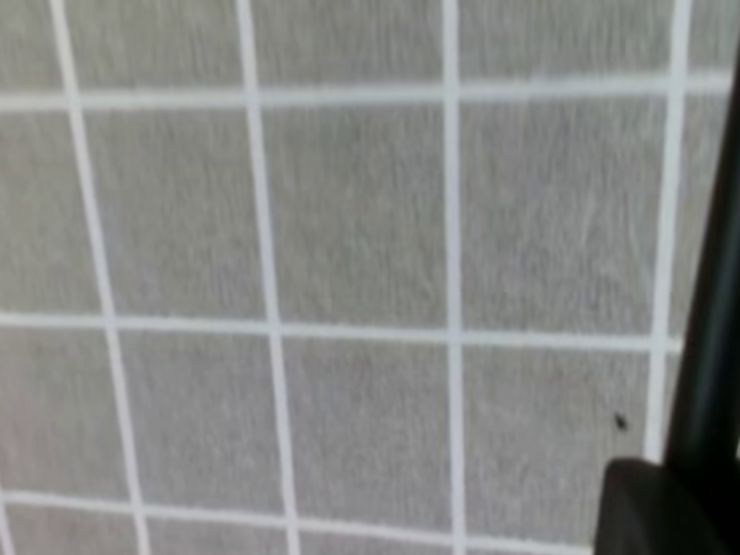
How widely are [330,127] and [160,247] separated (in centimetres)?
4.7

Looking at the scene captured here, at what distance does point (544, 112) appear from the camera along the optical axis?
16.6 centimetres

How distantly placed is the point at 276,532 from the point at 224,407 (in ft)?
0.11

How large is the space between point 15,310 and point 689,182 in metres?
0.15

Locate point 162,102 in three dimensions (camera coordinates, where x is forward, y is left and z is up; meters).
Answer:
(0.181, 0.043, 0.036)

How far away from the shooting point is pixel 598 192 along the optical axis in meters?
0.17

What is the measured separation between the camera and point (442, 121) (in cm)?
17.1

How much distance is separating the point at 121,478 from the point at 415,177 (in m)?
0.10

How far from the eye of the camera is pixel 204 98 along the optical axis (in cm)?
17.9

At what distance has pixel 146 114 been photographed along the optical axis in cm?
18.3

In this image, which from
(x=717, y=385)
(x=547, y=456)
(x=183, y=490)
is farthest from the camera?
(x=183, y=490)

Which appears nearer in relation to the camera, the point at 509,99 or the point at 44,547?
the point at 509,99

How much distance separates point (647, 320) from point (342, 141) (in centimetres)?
6.9

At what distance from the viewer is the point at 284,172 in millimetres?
181

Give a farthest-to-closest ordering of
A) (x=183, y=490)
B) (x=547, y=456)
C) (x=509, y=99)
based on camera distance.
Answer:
(x=183, y=490) → (x=547, y=456) → (x=509, y=99)

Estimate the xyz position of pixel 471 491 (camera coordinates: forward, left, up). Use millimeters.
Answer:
(195, -22, -47)

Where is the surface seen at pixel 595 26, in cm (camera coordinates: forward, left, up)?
(16.0, -4.0, 4.4)

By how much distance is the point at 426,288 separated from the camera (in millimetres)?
182

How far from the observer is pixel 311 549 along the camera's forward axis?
0.21 metres

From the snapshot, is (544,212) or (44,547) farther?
(44,547)

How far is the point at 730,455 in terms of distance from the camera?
98 mm

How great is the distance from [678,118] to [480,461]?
0.08m
